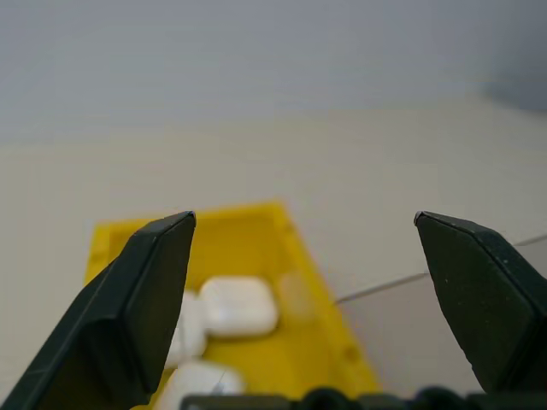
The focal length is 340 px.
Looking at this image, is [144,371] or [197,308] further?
[197,308]

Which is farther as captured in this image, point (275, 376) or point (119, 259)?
point (275, 376)

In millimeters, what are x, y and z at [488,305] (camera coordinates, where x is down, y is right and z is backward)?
(21, 45, -70)

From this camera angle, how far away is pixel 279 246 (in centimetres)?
20.7

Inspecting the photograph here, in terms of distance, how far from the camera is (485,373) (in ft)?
0.232

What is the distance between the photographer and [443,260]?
87 mm

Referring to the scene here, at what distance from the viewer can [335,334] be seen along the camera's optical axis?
147 mm

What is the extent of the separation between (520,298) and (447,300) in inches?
0.95

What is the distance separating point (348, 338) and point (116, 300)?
0.112 meters

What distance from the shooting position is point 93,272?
0.170m

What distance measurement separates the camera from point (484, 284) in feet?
0.234

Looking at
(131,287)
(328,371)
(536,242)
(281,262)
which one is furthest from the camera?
(536,242)

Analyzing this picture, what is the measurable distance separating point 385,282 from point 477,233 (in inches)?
7.73

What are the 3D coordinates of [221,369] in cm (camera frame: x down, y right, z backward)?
(8.8, -2.8, -18.1)

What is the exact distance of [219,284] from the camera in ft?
0.711

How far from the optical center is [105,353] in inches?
2.37

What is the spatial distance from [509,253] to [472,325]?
0.019 m

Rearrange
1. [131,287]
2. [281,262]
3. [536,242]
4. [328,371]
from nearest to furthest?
[131,287]
[328,371]
[281,262]
[536,242]

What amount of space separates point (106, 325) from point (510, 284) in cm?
7.5

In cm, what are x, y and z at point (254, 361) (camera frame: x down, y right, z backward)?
(9.3, -1.2, -20.0)

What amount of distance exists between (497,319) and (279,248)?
0.144m

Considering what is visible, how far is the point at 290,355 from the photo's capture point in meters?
0.200

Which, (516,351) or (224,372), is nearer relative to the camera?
(516,351)
